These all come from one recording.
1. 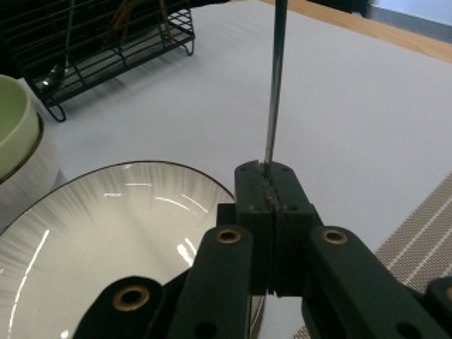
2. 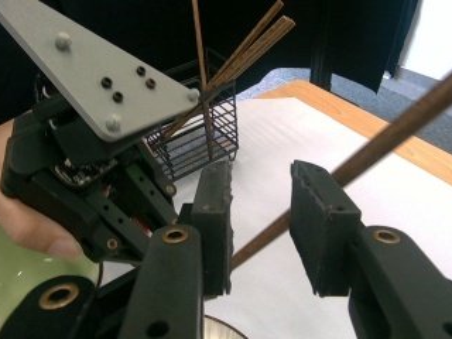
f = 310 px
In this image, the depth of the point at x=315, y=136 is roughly 0.468 metres.
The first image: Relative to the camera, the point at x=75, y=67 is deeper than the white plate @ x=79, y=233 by 0.099 metres.
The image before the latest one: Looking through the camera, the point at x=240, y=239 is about 0.071 metres away.
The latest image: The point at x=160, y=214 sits 0.181 metres from the camera.
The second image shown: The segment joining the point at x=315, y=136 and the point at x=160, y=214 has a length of 0.346 metres.
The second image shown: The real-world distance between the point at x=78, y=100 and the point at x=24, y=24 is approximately 0.033 metres.
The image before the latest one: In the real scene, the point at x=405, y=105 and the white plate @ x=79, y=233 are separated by 0.319 metres, point to point.
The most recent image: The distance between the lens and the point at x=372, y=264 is 0.062 metres.
